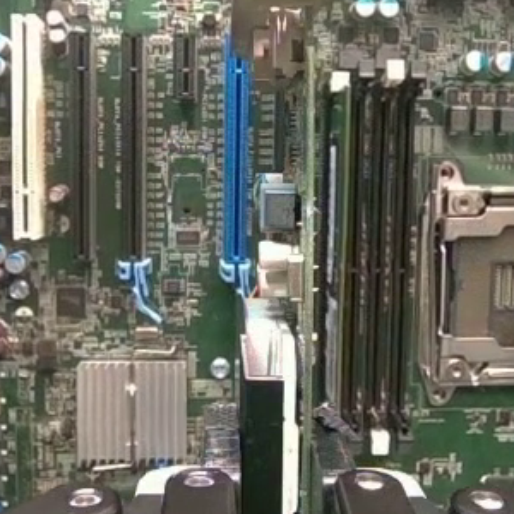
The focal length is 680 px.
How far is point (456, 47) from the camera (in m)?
0.28
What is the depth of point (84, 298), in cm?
27.5
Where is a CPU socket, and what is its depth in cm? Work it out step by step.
Pixel: (506, 262)
Edge pixels: (508, 185), (508, 384)
Size in the image = 384 − 185 = 199 px
Real size ≈ 8.3 cm
Distance from the camera = focal length × real size / size in the image = 680 × 8.3 / 199 = 28.4 cm
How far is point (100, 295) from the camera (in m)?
0.28
